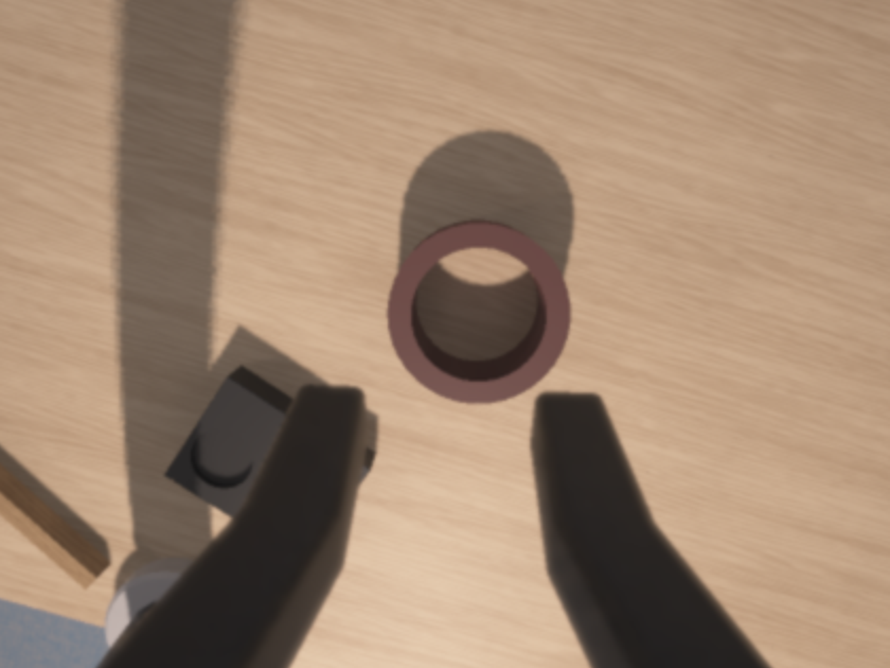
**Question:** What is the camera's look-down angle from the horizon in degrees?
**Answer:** 78°

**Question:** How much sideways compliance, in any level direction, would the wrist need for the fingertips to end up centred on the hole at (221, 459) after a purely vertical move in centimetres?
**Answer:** 20 centimetres

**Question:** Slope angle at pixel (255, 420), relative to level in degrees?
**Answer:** 0°

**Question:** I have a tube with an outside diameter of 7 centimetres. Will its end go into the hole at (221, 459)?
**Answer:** no

